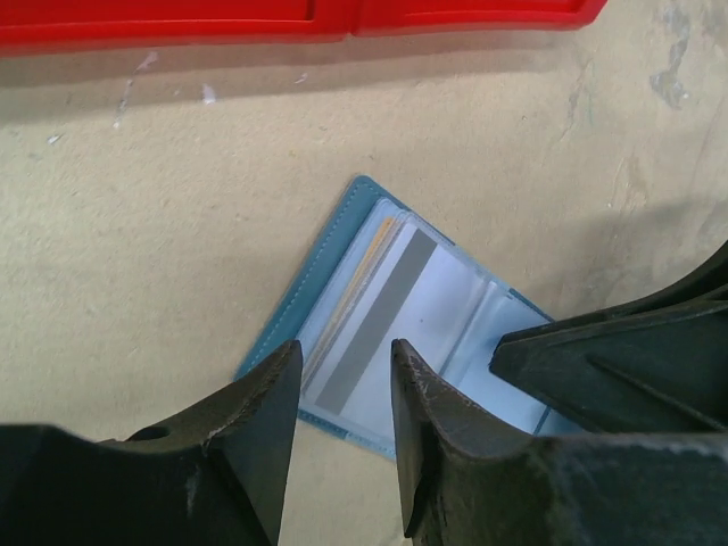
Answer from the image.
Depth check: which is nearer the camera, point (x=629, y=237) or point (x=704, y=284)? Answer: Point (x=704, y=284)
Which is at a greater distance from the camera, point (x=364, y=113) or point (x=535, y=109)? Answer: Point (x=535, y=109)
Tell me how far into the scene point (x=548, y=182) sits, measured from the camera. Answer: 9.3in
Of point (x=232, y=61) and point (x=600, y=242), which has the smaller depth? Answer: Point (x=232, y=61)
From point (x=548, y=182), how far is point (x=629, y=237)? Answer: 2.9in
